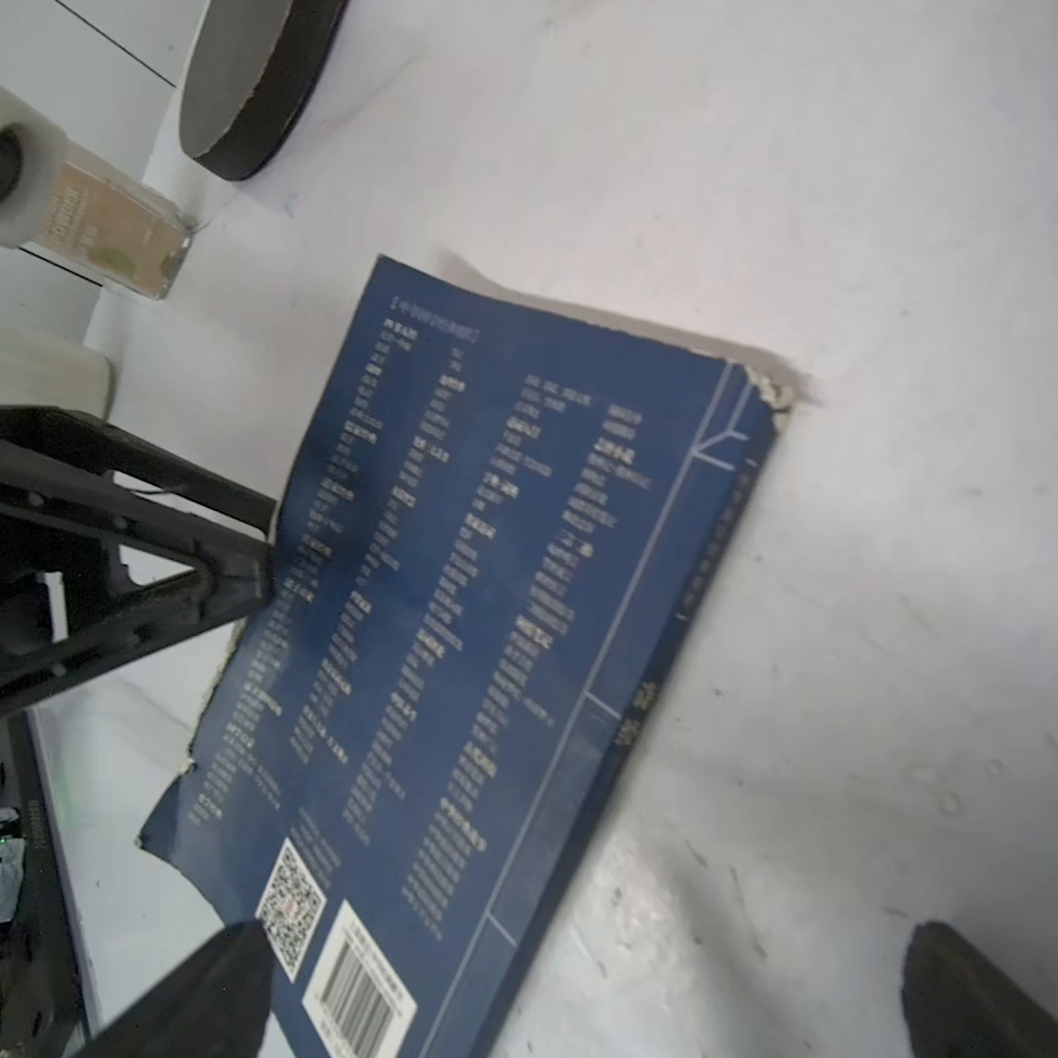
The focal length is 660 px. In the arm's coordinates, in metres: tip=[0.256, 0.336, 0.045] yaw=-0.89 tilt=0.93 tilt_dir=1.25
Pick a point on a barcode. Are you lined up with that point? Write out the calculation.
Barcode: at (362, 1009)
Spot straight below the gripper: (685, 926)
Gap right in the image: about -0.084 m
Gap up in the image: about -0.026 m
Image right, in the arm's axes = (cos(yaw), sin(yaw)) = (cos(-0.89), sin(-0.89)) = (0.629, -0.777)
Image up, in the arm's axes = (-sin(yaw), cos(yaw)) = (0.777, 0.629)
Move = gap right * image right + gap up * image up = -0.084 * (0.629, -0.777) + (-0.026) * (0.777, 0.629) = (-0.073, 0.049) m
New position = tip + move = (0.256, 0.336) + (-0.073, 0.049) = (0.183, 0.385) m
Distance to move = sqrt((-0.073)^2 + 0.049^2) = 0.088 m
Lined up (within 0.02 m)? 0.088 >= 0.02, so no
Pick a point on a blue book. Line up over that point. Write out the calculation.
Blue book: at (530, 460)
Spot straight below the gripper: (685, 926)
Gap right in the image: about -0.029 m
Gap up in the image: about 0.088 m
Image right, in the arm's axes = (cos(yaw), sin(yaw)) = (cos(-0.89), sin(-0.89)) = (0.629, -0.777)
Image up, in the arm's axes = (-sin(yaw), cos(yaw)) = (0.777, 0.629)
Move = gap right * image right + gap up * image up = -0.029 * (0.629, -0.777) + 0.088 * (0.777, 0.629) = (0.050, 0.078) m
New position = tip + move = (0.256, 0.336) + (0.050, 0.078) = (0.306, 0.414) m
Distance to move = sqrt(0.050^2 + 0.078^2) = 0.093 m
Lined up already (within 0.02 m)? 0.093 >= 0.02, so no
